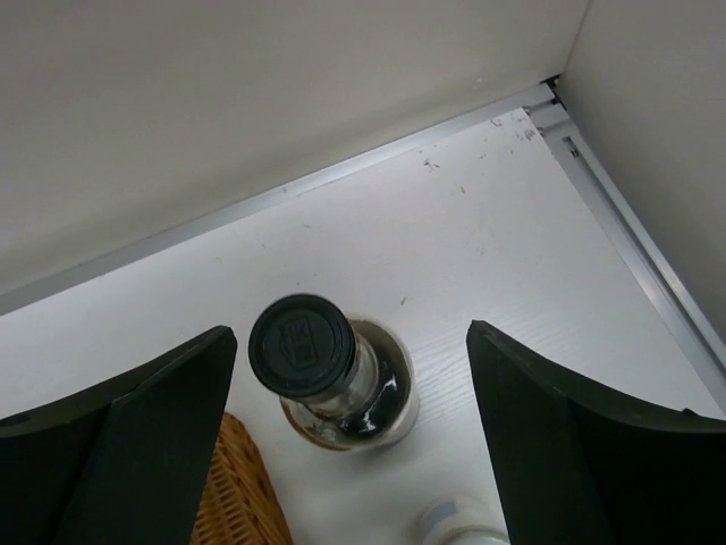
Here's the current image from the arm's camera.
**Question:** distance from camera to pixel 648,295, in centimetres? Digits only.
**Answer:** 37.0

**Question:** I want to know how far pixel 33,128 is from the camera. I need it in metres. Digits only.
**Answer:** 0.302

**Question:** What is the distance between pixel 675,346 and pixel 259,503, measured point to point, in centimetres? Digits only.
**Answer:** 33.5

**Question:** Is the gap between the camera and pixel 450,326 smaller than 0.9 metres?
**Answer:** Yes.

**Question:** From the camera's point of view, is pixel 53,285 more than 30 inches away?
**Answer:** No.

